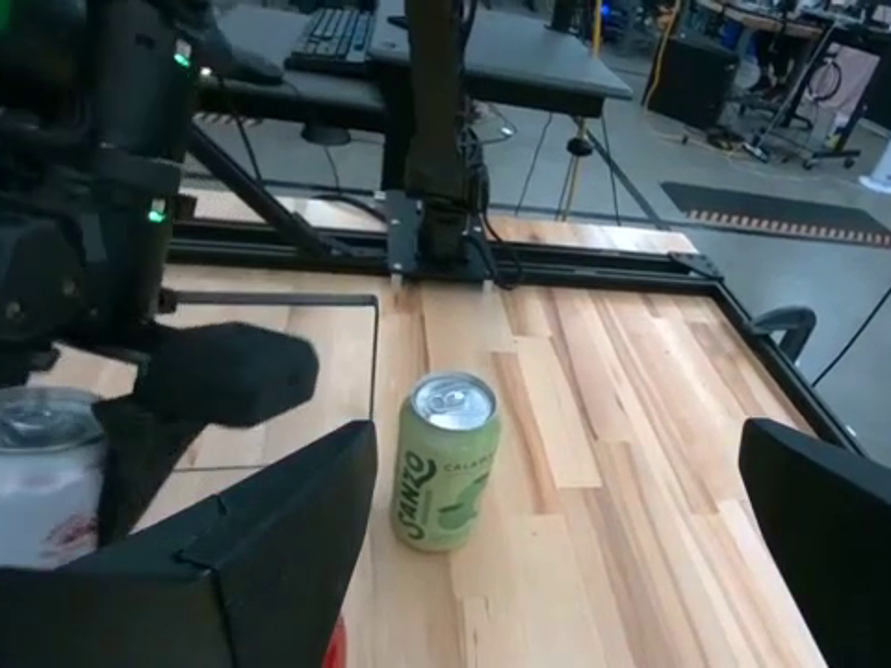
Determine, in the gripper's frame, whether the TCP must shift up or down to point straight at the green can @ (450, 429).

down

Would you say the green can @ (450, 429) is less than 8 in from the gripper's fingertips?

no

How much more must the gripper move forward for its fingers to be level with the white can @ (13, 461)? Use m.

0.090

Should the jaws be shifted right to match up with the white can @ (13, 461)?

no

